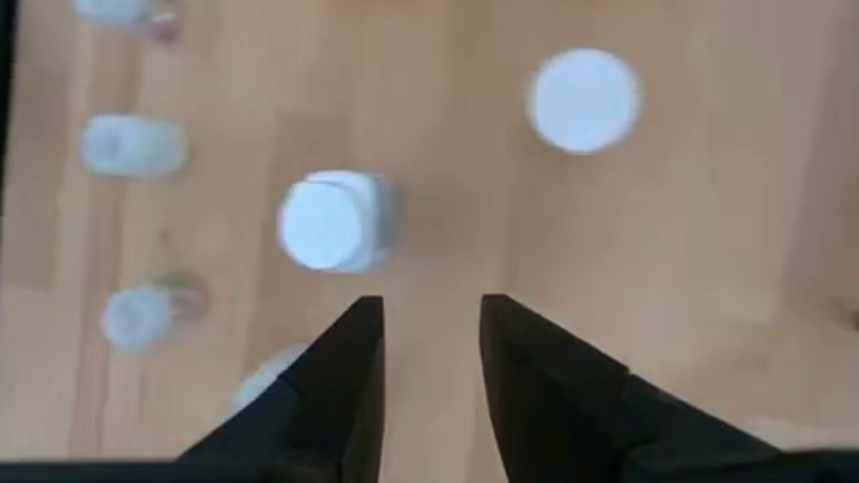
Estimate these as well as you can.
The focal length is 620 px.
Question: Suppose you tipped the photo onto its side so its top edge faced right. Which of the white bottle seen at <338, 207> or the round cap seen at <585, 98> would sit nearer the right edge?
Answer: the round cap

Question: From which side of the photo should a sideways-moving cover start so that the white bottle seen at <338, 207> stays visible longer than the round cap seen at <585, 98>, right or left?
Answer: right

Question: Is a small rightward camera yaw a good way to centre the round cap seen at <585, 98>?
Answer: yes

